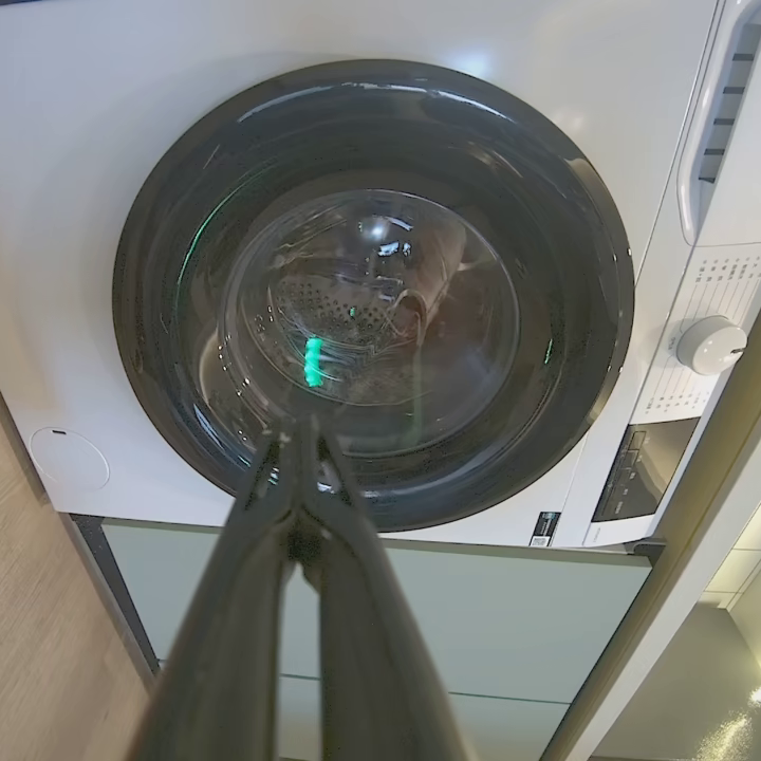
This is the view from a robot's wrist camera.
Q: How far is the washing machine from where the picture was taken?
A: The depth is 463 millimetres.
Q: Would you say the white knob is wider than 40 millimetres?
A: yes
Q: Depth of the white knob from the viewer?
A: Depth: 460 millimetres.
